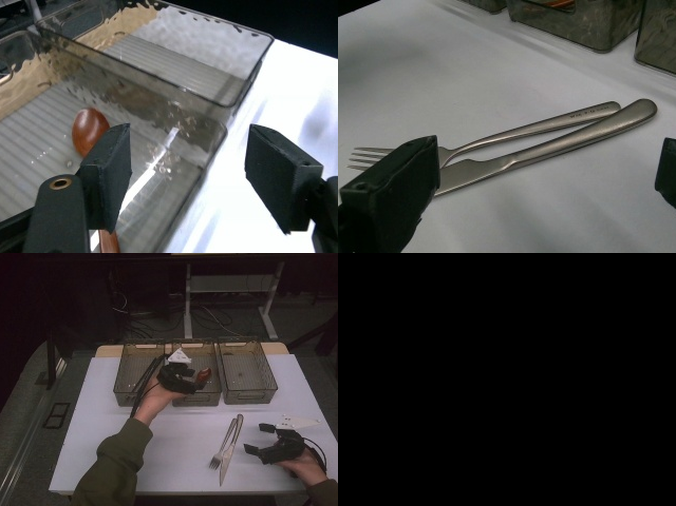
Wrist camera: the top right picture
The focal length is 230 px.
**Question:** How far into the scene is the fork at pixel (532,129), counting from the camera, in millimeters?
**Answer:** 170 millimeters.

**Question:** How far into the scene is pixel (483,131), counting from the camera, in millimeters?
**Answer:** 185 millimeters.

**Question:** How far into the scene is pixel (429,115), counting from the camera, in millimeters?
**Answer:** 215 millimeters.

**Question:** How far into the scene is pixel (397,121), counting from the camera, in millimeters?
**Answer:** 221 millimeters.

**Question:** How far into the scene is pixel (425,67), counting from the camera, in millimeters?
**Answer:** 273 millimeters.

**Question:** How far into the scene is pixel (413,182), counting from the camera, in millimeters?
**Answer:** 68 millimeters.

